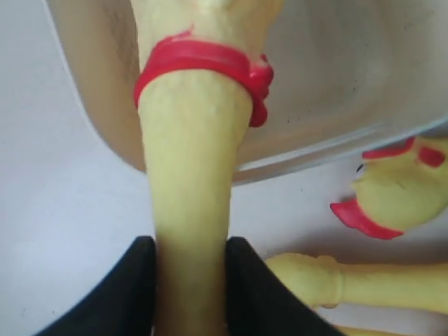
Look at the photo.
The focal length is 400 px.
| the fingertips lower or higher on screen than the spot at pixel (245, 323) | higher |
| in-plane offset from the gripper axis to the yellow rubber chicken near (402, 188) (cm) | right: 13.2 and down: 3.4 |
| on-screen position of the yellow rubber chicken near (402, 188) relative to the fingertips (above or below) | above |
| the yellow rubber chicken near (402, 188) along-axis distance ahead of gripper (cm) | 12.9 |
